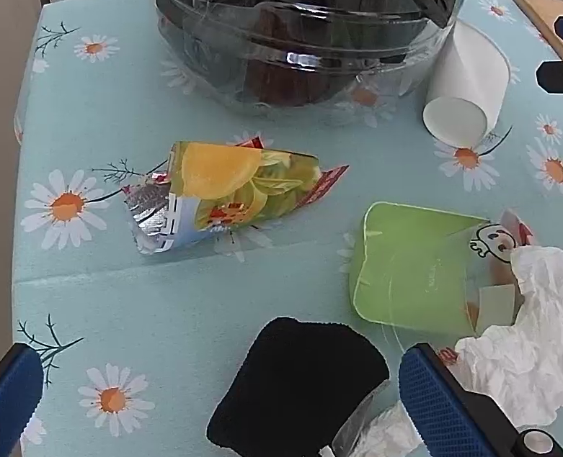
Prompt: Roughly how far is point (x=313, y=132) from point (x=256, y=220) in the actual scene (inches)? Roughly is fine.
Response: 4 in.

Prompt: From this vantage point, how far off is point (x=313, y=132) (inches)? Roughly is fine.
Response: 13 in.

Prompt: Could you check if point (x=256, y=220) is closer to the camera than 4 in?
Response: No.

